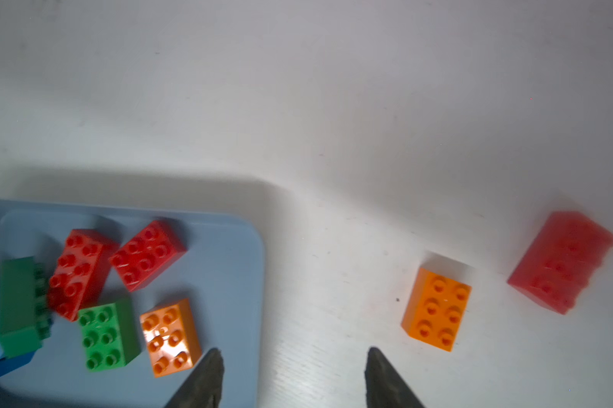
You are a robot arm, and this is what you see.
how far away is the red brick seen at (562,261) from the tray seen at (227,265)
Answer in cm. A rough figure will do. Format: JSON Answer: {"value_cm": 25}
Camera-wise, the tray or the orange brick seen at (437,309), which is closer? Format: JSON Answer: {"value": "orange brick"}
From the image, estimate how long the red brick seen at (562,261) really is. Answer in cm. A rough figure will do. Format: JSON Answer: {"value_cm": 7}
